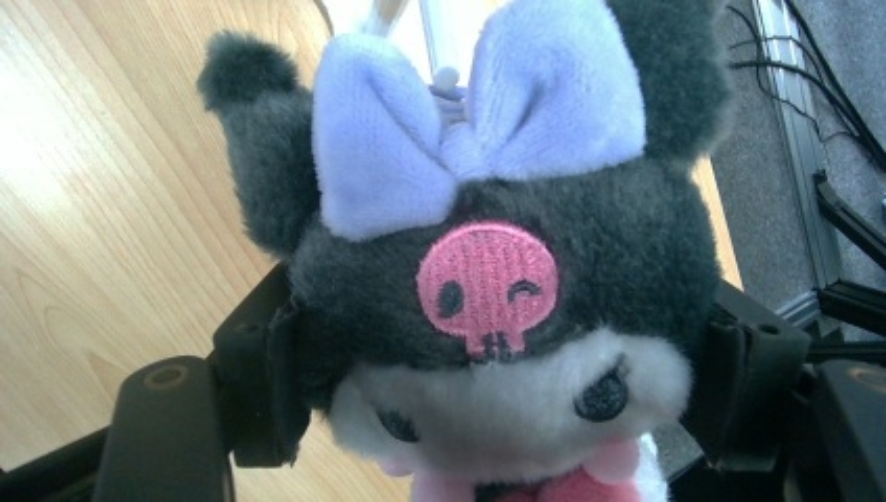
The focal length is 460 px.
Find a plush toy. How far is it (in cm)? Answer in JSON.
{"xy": [481, 216], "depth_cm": 6.3}
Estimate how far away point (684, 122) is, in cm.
6.5
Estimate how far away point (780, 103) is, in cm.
112.5
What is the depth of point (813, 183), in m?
1.198
